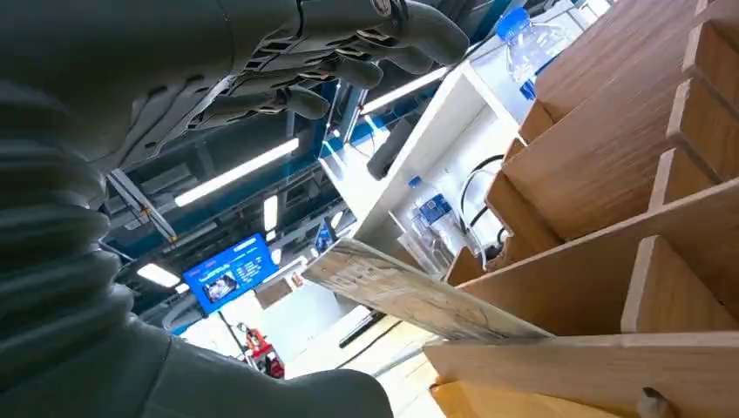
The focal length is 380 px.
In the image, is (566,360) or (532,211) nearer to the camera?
(566,360)

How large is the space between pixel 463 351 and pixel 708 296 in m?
0.068

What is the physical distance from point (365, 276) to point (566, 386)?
55 millimetres

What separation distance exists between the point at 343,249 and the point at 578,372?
0.059 m

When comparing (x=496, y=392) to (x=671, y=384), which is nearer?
(x=671, y=384)

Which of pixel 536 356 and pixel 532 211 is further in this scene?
pixel 532 211

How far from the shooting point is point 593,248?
0.309 feet

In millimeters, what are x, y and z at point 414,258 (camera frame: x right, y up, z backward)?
(102, -121, -1063)

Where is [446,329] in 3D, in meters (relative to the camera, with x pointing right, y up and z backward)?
(0.022, -0.038, -0.123)

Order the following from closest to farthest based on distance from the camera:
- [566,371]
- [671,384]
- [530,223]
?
1. [671,384]
2. [566,371]
3. [530,223]

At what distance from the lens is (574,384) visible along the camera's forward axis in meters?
0.085

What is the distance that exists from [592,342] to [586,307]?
36 mm

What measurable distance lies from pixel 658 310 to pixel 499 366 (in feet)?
0.158

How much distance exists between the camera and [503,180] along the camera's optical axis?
200mm

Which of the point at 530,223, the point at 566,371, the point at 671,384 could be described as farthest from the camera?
the point at 530,223

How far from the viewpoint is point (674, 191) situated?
84mm

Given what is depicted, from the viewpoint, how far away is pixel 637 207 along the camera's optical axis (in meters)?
0.159

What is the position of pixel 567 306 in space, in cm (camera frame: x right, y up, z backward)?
(5.7, -2.8, -11.2)

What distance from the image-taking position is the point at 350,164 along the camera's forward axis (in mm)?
4564

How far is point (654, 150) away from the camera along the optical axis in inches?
5.56

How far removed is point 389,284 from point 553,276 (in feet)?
0.163

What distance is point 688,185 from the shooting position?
3.43 inches

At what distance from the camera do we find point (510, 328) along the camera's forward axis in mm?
95
